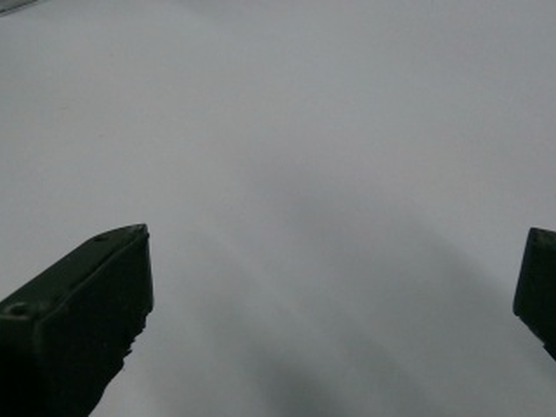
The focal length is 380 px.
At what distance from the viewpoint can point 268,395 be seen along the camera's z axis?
0.127 m

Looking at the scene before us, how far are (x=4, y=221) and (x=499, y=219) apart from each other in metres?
0.221

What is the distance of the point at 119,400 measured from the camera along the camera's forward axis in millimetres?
130

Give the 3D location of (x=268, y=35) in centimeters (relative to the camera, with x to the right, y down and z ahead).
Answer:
(-0.6, -11.5, 25.0)

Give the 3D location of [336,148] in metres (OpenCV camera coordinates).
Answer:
(0.029, -0.030, 0.189)

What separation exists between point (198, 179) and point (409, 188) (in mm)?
99

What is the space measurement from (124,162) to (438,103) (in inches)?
6.66

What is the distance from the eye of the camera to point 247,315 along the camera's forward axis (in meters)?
0.143

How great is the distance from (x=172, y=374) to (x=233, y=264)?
0.046 metres

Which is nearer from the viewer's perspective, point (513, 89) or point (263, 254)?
point (263, 254)

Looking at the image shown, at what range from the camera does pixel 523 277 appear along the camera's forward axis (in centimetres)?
8.5

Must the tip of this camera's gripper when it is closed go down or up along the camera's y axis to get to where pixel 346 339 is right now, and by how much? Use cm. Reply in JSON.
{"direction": "down", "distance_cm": 4.1}

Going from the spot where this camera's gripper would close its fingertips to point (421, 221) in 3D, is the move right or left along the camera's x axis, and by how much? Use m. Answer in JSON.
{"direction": "right", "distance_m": 0.048}

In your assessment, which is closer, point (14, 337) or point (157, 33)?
point (14, 337)

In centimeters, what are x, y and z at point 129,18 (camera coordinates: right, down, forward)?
(-10.5, -13.5, 27.1)

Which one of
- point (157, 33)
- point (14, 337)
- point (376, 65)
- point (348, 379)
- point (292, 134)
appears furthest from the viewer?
point (157, 33)

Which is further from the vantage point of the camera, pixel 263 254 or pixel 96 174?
pixel 96 174

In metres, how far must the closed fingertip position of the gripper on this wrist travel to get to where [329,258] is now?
0.045

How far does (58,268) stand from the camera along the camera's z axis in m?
0.070

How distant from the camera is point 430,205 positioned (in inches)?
6.52

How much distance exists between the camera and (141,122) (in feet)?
0.683

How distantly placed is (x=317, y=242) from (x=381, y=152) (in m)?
0.061

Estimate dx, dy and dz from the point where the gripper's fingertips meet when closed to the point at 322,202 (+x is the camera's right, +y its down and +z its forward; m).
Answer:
(0.006, -0.009, 0.059)

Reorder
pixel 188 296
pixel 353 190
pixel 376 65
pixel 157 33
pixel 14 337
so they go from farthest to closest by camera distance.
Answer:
pixel 157 33 > pixel 376 65 > pixel 353 190 > pixel 188 296 > pixel 14 337

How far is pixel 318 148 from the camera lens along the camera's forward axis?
0.190 metres

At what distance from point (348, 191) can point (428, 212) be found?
36 mm

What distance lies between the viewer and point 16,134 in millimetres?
209
